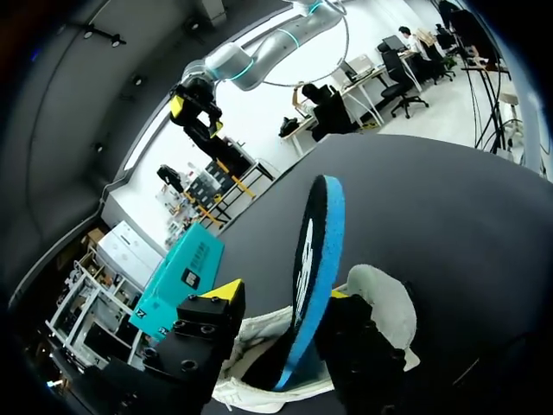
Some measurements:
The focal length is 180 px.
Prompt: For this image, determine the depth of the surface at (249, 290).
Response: 375 mm

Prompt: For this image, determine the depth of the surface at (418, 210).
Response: 203 mm

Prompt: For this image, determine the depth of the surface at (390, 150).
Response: 351 mm

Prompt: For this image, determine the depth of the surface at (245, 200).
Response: 3295 mm

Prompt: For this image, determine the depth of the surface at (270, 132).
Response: 2842 mm

